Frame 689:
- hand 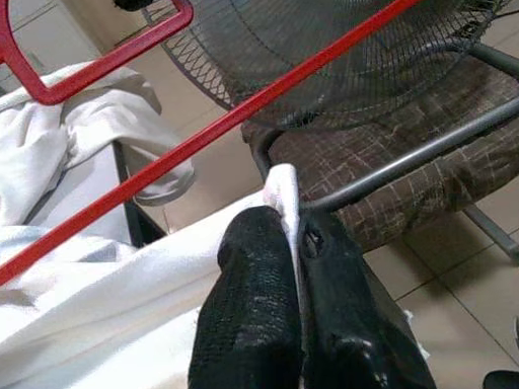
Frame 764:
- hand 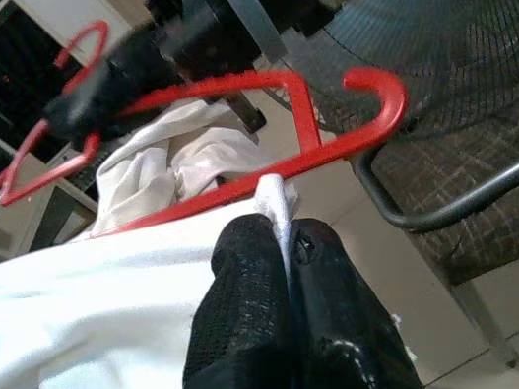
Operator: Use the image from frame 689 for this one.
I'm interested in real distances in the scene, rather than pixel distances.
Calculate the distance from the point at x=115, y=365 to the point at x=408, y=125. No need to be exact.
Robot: My estimate is 62 centimeters.
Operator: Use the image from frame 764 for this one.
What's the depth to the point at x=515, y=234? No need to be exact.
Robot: Roughly 51 centimeters from the viewpoint.
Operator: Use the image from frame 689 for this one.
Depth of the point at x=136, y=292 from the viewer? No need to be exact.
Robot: Approximately 11 centimeters.
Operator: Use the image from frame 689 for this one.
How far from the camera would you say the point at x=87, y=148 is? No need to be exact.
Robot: Somewhere near 37 centimeters.
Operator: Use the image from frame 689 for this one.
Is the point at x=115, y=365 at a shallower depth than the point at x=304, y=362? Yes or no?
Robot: no
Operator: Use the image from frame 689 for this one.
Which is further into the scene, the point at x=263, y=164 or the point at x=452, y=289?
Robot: The more distant is the point at x=452, y=289.
